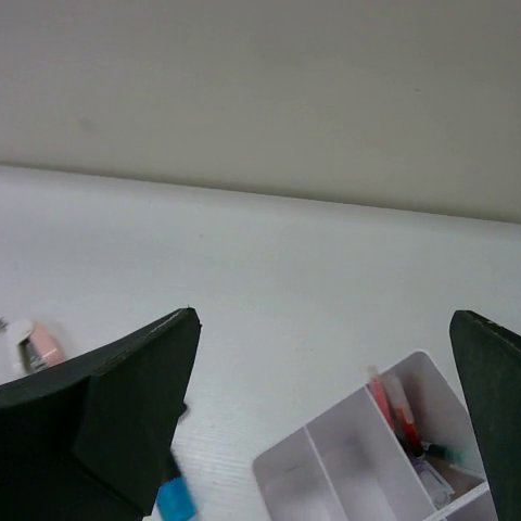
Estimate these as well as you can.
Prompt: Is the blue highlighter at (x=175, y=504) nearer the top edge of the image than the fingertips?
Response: no

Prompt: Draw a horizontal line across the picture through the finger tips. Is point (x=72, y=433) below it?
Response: yes

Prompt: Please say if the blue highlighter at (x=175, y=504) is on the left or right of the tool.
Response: left

